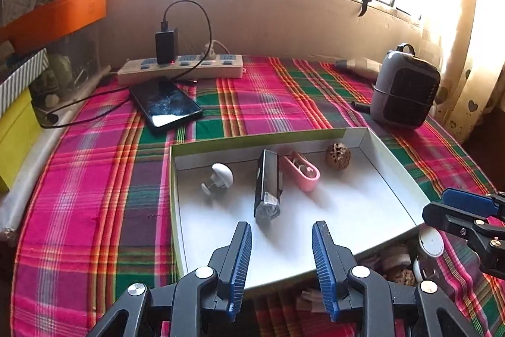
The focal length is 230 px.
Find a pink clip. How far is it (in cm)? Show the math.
Location: (303, 172)
Edge pixels: (292, 178), (308, 161)
Apparent span = √((308 − 292)² + (178 − 161)²) = 23 px
True span ≈ 2.5 cm
Distance = focal length × true span / apparent span = 230 × 2.5 / 23 = 25.0 cm
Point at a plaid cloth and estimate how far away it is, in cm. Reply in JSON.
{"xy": [97, 229], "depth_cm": 15.9}
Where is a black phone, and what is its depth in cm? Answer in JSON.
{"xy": [166, 108], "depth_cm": 28.8}
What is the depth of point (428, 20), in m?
0.428
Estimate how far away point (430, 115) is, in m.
0.476
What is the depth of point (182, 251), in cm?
16.1
